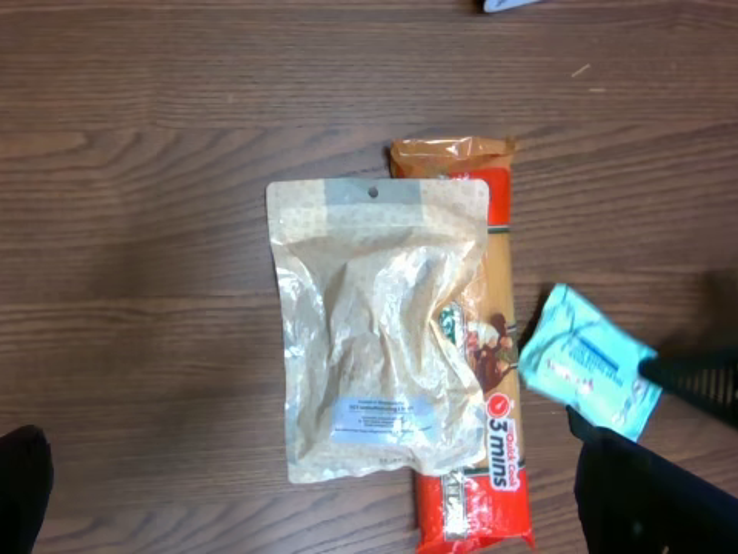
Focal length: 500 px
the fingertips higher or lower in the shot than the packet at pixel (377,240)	lower
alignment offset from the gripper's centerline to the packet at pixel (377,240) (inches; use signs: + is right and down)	(2.0, 2.6)
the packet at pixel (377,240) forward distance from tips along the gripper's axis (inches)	10.9
